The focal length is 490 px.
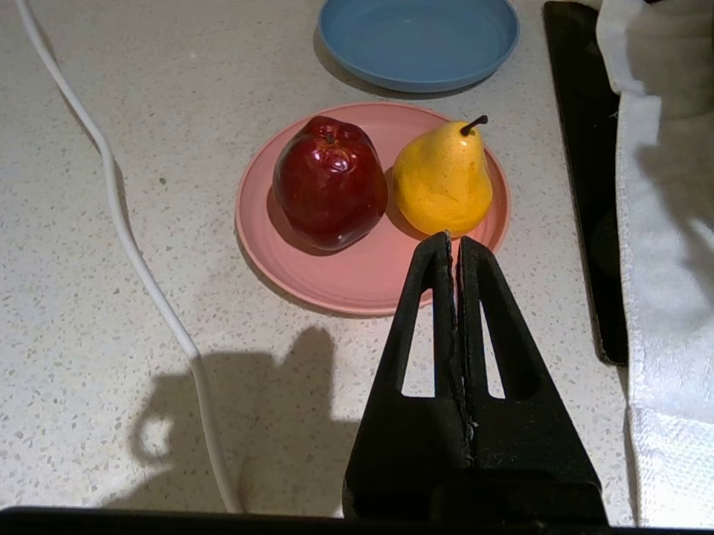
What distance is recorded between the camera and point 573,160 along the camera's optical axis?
0.401 metres

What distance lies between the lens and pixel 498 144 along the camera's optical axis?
0.419 metres

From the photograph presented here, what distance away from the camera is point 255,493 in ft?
0.893

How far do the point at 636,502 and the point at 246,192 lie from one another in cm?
32.2

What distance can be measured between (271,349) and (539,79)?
36.8 cm

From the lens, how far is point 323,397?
0.300 metres

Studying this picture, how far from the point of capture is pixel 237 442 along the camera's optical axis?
288mm

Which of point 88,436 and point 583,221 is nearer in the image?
point 88,436

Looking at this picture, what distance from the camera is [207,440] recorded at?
0.944 feet

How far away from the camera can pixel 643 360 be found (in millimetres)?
292

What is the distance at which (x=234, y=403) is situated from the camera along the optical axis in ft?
0.987

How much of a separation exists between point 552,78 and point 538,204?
0.172m

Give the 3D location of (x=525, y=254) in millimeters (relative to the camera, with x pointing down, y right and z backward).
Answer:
(-10, 127, -353)

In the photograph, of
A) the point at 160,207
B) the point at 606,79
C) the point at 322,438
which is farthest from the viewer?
the point at 606,79

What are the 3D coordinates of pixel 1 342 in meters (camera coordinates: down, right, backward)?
(0.049, -0.227, -0.331)

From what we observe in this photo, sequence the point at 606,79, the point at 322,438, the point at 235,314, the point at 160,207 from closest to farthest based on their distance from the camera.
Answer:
1. the point at 322,438
2. the point at 235,314
3. the point at 160,207
4. the point at 606,79

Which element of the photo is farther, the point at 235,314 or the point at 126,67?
the point at 126,67

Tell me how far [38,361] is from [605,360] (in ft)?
1.198

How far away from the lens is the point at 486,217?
359mm

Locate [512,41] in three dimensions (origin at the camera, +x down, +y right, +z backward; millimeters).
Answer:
(-229, 158, -477)

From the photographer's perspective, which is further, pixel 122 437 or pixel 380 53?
pixel 380 53

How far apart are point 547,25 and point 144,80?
419mm

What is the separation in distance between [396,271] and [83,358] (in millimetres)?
209
